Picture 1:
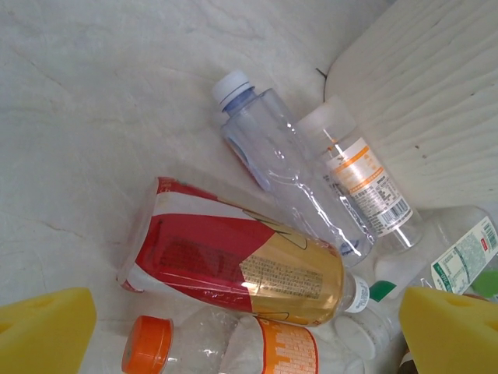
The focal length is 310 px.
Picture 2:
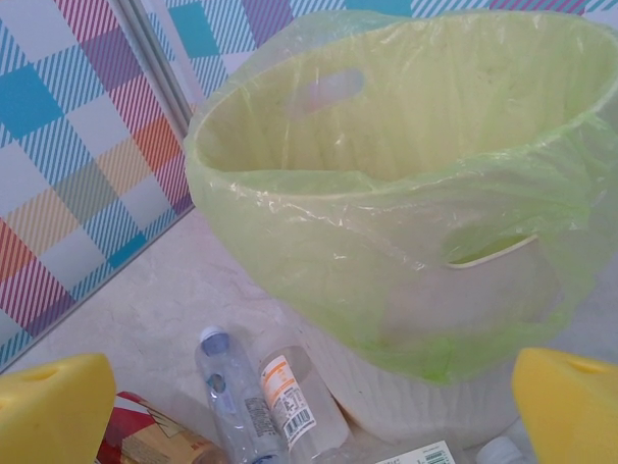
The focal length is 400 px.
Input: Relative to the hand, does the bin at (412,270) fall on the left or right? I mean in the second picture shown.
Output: right
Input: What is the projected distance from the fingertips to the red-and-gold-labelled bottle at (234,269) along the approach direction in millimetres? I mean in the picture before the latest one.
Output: 66
